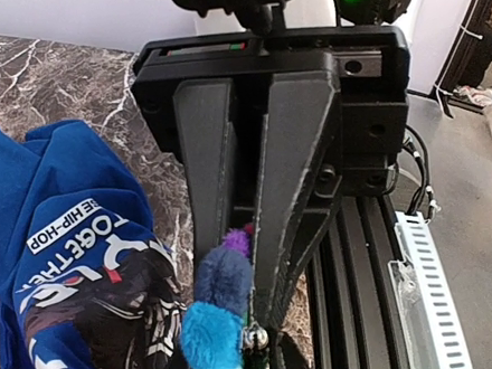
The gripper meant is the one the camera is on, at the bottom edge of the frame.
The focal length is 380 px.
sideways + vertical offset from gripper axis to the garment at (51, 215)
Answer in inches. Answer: left by 4.7, then down by 2.2
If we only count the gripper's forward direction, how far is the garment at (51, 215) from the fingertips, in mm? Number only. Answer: 146
